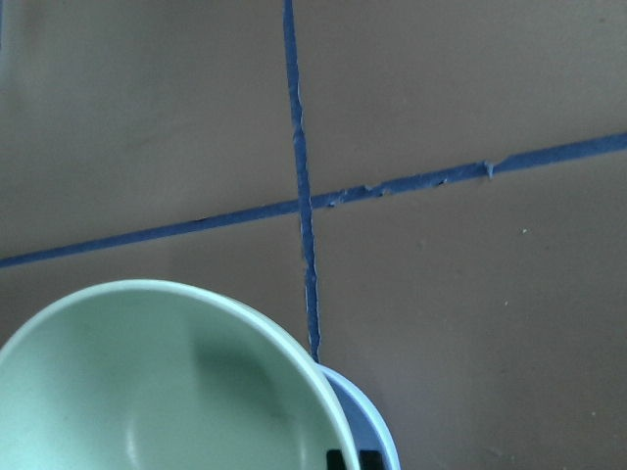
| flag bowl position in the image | can't see any flag bowl |
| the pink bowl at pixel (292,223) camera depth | not in the image |
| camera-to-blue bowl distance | 10.5 in |
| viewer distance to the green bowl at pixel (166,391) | 7.8 in |
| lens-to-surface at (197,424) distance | 7.8 in |
